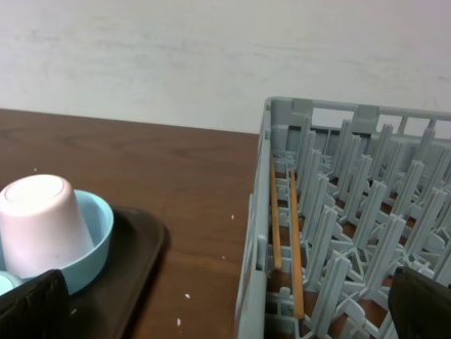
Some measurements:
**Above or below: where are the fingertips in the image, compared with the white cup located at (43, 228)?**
Below.

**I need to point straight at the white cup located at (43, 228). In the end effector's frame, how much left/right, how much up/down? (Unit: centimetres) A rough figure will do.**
14 cm to the left and 7 cm down.

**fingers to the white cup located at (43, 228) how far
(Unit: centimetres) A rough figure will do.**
Approximately 21 cm.

